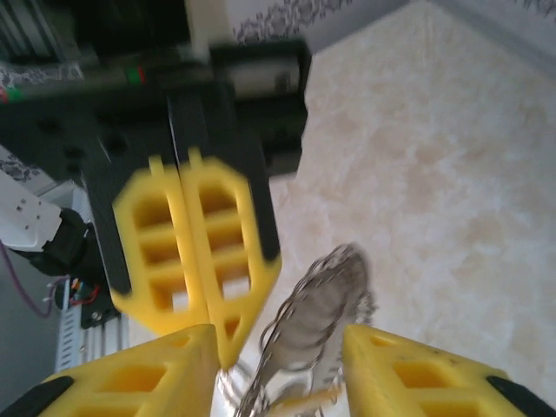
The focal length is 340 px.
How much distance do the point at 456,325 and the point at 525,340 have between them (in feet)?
0.199

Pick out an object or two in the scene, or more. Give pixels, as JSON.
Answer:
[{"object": "blurred keyring", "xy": [326, 305]}]

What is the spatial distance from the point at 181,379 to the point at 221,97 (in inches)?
3.06

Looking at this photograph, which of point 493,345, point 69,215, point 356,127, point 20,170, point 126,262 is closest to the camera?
point 126,262

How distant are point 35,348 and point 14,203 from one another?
274 millimetres

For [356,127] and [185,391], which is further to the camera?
[356,127]

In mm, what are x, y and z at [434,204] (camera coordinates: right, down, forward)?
(202, -10, 439)

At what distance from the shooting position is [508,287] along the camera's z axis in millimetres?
361

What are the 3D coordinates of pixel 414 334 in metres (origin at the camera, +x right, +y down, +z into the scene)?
(0.149, 0.133, 0.370)

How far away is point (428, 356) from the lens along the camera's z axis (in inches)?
2.79

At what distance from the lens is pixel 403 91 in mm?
560

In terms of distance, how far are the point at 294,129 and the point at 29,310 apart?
673 mm

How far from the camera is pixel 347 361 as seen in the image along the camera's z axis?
0.291 feet

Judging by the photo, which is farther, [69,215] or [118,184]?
[69,215]

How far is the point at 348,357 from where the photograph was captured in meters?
0.086

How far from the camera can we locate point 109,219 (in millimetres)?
96

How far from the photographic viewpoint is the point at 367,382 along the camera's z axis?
69 millimetres

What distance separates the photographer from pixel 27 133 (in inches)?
3.91
